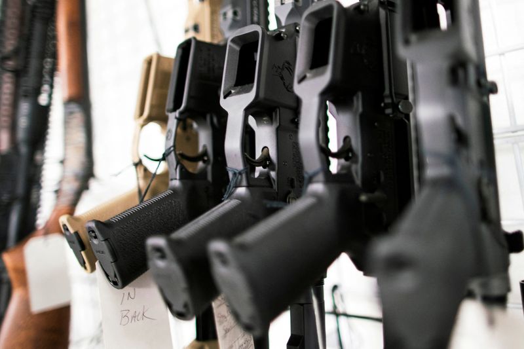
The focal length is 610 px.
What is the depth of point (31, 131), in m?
0.87
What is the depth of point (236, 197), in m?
0.43
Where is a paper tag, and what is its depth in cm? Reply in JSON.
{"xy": [47, 272], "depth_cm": 68.4}
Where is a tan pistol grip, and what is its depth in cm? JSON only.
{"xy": [108, 213], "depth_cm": 52.4}
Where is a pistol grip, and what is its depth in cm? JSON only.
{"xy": [278, 259], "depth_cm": 34.6}
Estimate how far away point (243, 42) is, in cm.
46.4
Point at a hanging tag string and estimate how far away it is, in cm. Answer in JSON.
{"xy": [156, 169], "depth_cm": 50.1}
